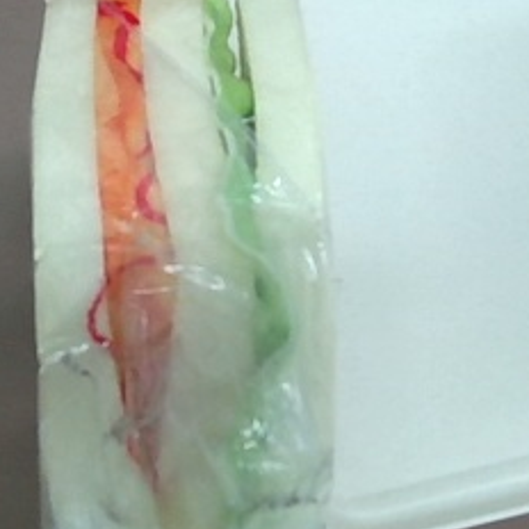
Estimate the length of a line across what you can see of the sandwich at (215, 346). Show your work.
Real size ~ 3.5 cm
Endpoints: (40, 351), (332, 343)
Size in the image = sqrt((332 - 40)**2 + (351 - 343)**2) = 292 px
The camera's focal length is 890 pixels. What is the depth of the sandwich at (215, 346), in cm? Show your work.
Distance from the camera = focal length * real size / size in the image = 890 * 3.5 / 292 = 10.7 cm
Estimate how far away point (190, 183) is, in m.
0.105
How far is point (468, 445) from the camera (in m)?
0.352
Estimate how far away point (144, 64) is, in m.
0.113
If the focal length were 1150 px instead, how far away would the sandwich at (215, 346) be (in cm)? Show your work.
Distance from the camera = focal length * real size / size in the image = 1150 * 3.5 / 292 = 13.8 cm
